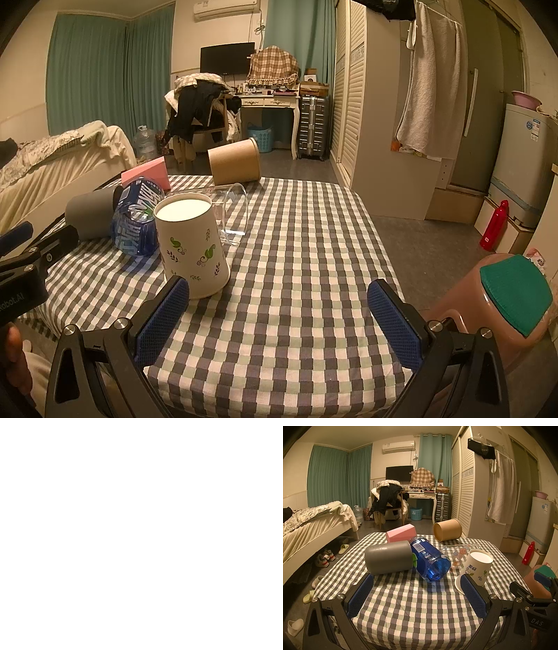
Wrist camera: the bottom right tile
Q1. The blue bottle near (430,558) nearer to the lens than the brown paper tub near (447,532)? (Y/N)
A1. Y.

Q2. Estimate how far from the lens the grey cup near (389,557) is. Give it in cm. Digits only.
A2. 21.3

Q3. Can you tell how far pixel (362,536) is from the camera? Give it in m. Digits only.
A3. 1.681

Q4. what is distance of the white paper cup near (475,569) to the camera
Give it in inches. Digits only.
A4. 6.5

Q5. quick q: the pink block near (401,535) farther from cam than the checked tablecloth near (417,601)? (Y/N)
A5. Y.

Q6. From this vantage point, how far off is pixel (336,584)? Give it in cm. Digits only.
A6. 18.4

